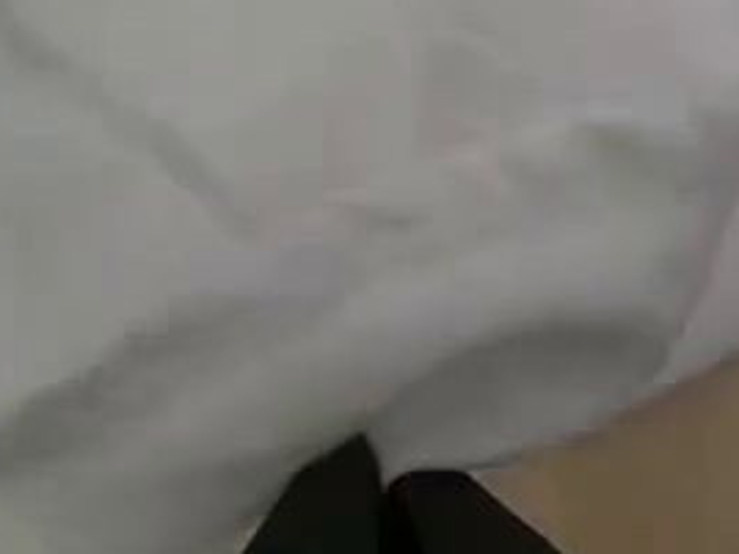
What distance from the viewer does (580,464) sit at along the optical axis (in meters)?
0.186

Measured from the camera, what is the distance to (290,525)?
7.6 cm

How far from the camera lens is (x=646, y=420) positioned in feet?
0.610

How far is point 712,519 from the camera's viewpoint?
0.573 ft

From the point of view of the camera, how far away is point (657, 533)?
17.7cm

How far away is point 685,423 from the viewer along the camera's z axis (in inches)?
7.19

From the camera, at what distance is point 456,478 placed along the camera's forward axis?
0.299ft

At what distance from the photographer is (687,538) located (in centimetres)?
17.5

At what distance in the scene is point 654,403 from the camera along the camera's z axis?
7.32 inches
